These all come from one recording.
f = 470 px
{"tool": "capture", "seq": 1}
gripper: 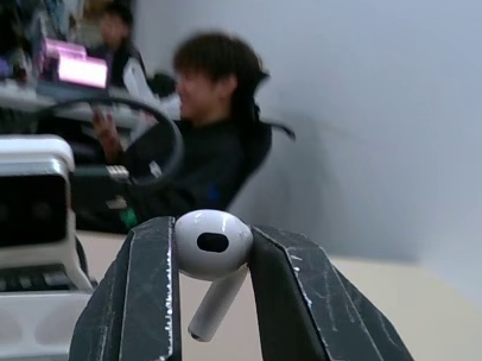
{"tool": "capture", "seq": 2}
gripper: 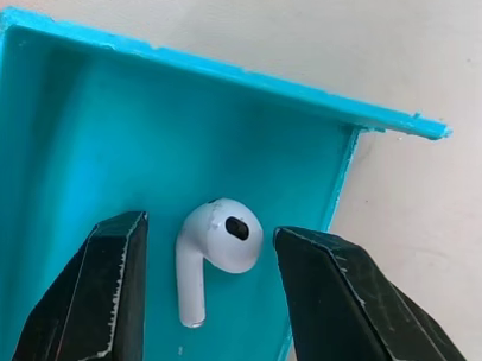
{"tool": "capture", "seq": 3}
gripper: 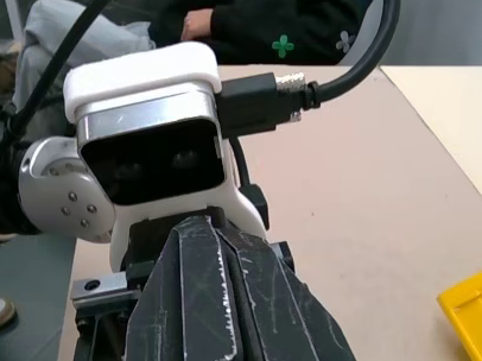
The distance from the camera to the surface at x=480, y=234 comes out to 17.0 in.
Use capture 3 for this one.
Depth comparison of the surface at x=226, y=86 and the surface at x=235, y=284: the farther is the surface at x=226, y=86.
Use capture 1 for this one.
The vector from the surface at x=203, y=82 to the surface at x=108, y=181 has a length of 37.6 in.
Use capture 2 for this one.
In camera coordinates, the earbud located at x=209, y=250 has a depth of 3.9 in.
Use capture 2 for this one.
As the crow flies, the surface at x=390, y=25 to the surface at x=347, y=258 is 2.3 in.
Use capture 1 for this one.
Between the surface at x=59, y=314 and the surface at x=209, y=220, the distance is 4.5 in.
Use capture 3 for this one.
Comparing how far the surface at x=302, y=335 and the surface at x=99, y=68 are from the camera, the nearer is the surface at x=302, y=335.
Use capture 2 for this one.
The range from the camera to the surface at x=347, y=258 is 3.2 in.
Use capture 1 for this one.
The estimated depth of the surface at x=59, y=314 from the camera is 7.1 in.
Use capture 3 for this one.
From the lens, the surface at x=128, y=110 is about 5.1 in away.
